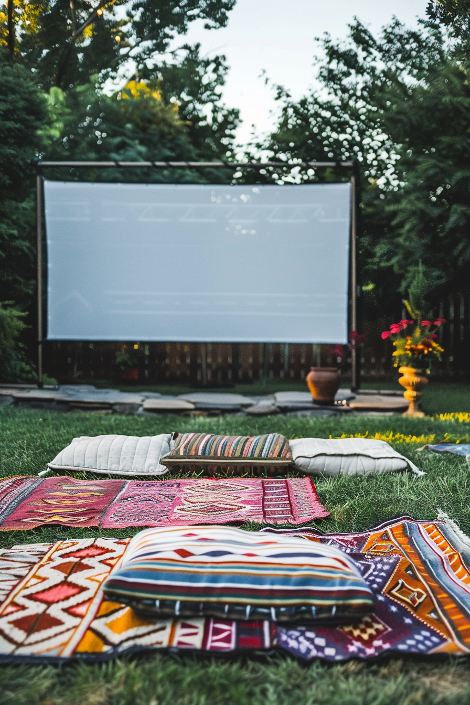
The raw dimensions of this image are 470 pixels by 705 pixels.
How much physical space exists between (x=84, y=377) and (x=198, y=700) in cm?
743

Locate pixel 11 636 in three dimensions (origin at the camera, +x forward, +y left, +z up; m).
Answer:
(1.33, 0.53, -0.68)

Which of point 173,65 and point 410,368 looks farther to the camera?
point 173,65

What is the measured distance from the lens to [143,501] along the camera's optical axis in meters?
2.58

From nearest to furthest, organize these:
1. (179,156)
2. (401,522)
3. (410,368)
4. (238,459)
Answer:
(401,522) < (238,459) < (410,368) < (179,156)

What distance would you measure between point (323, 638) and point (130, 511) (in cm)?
126

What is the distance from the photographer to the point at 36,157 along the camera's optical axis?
22.3 feet

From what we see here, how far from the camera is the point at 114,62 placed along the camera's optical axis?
980 cm

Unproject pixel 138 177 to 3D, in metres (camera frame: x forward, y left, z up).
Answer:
(8.80, 1.52, 2.78)

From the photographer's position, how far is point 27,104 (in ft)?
21.2

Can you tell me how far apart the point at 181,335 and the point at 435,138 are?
4109 millimetres

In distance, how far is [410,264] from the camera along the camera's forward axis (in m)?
7.34

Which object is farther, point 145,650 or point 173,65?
point 173,65

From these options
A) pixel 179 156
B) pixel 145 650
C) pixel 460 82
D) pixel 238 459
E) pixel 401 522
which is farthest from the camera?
pixel 179 156

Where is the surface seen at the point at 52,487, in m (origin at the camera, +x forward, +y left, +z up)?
(2.75, 0.90, -0.67)

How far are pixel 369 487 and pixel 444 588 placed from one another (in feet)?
3.71

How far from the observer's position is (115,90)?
9.69 metres

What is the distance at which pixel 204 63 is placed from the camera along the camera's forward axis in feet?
34.8

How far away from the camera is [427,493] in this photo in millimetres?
2625

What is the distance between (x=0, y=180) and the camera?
638 centimetres

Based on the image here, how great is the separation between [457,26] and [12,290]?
5.38 metres

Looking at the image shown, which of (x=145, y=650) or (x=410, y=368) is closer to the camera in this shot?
(x=145, y=650)

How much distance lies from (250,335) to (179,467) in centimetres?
302
